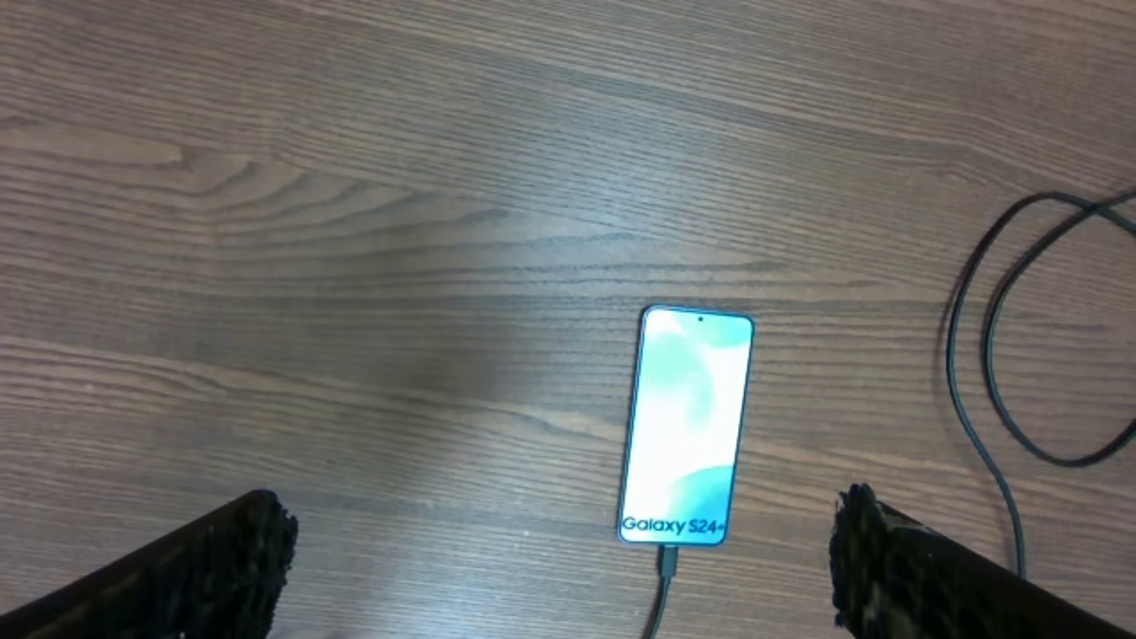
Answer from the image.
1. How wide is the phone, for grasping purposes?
~7 cm.
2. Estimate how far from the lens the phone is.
~37 cm.
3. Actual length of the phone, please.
~16 cm.
